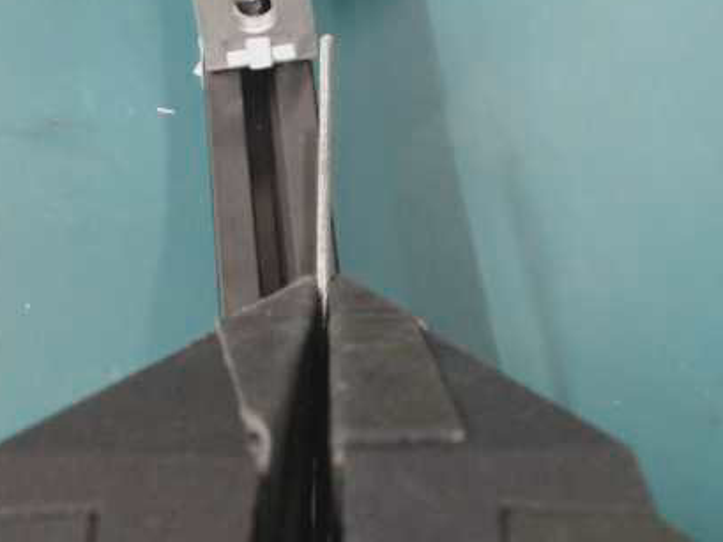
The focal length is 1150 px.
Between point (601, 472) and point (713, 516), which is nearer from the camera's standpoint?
point (601, 472)

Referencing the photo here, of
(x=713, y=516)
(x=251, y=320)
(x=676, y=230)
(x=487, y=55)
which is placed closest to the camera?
(x=251, y=320)

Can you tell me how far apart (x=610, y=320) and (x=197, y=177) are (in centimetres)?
9.0

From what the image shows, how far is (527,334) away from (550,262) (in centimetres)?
1.7

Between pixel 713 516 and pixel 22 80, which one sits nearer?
pixel 713 516

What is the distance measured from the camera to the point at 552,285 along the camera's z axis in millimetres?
225

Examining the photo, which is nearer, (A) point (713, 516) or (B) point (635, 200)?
(A) point (713, 516)

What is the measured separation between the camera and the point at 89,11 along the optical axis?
0.264 meters

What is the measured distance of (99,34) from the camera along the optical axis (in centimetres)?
26.1

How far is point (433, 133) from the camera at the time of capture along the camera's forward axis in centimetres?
24.4

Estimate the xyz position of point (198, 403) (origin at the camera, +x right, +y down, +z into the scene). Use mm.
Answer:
(-13, 11, 95)

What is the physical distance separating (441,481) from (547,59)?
0.187 m

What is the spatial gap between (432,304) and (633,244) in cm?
4.2

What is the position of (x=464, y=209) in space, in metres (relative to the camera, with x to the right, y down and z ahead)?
(0.021, -0.013, 0.234)

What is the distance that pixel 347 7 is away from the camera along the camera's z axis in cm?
26.2

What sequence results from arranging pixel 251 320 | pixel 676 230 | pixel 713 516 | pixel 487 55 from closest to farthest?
1. pixel 251 320
2. pixel 713 516
3. pixel 676 230
4. pixel 487 55

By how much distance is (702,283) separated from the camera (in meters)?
0.224

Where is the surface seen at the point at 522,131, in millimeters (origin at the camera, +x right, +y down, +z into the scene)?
(34, -29, 243)

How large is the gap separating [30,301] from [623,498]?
172mm

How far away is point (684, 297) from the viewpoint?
22.3 cm

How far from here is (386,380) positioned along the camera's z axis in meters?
0.102

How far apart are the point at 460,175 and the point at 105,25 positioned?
90 mm

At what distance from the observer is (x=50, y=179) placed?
0.793 ft
